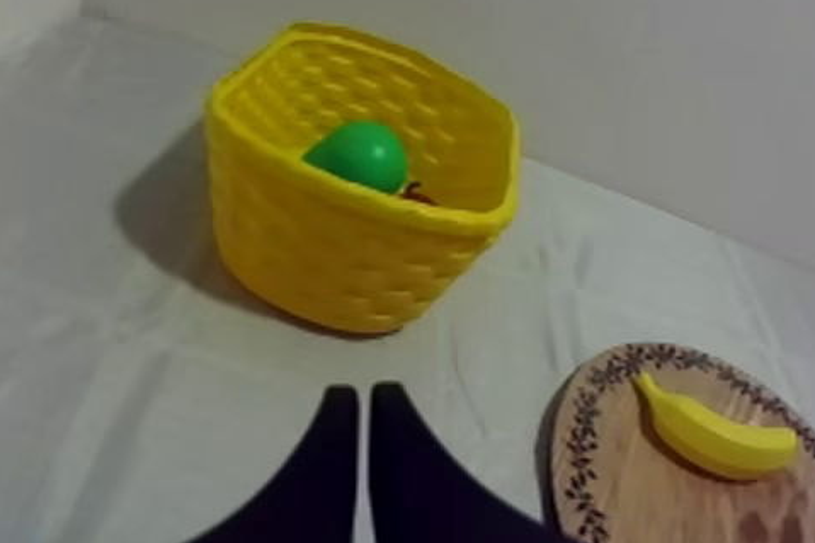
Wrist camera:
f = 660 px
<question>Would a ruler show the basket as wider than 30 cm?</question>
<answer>no</answer>
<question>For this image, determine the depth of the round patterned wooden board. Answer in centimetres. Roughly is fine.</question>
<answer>34 cm or so.</answer>
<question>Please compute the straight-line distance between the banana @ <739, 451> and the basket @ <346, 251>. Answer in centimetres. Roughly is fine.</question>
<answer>They're about 30 cm apart.</answer>
